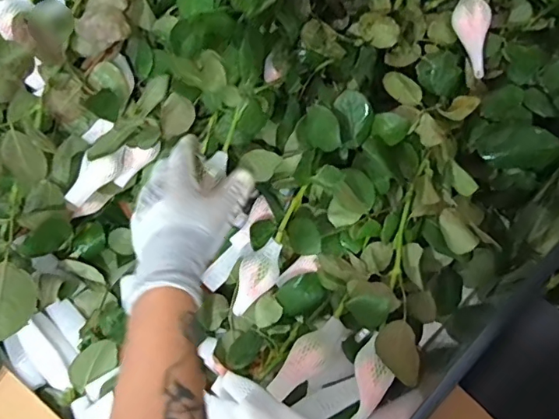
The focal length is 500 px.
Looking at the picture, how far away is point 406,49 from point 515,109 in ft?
0.403

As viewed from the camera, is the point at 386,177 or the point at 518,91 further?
the point at 518,91

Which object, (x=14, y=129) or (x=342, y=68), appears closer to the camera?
(x=14, y=129)

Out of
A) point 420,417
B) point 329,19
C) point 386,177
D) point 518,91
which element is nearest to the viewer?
point 420,417

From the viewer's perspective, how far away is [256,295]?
0.464 metres

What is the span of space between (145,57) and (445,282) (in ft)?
1.248

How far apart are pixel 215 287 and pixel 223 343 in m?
0.057

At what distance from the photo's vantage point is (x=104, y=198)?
542 millimetres

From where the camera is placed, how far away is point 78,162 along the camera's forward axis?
513 millimetres

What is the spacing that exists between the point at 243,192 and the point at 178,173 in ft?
0.187

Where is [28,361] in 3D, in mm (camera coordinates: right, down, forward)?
(-246, 150, 490)

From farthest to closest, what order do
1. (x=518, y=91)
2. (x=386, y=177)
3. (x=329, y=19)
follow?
(x=329, y=19) → (x=518, y=91) → (x=386, y=177)

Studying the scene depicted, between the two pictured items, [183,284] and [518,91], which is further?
[518,91]

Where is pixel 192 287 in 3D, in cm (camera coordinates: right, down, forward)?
(-6.3, 5.6, 36.0)

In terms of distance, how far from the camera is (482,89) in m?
0.513

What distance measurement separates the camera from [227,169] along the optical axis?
0.502m

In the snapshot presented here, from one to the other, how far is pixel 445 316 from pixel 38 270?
41.6 cm

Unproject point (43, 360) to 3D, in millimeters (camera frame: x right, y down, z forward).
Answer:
(-232, 149, 491)

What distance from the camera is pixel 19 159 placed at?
458 mm

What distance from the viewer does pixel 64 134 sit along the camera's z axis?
568mm

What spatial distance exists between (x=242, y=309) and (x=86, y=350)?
0.159 meters

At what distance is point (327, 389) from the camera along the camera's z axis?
0.451 metres

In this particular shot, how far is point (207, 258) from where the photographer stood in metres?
0.385
